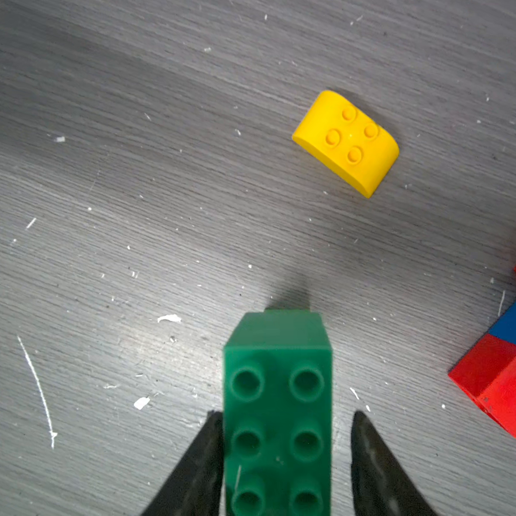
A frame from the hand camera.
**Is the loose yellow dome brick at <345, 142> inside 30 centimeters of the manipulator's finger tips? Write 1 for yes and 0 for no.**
1

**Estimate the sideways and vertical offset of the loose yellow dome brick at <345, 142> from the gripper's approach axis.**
right by 2.8 centimeters / up by 7.0 centimeters

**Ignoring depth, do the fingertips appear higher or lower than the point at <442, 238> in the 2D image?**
lower

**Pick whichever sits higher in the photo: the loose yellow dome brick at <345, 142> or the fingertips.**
the loose yellow dome brick at <345, 142>

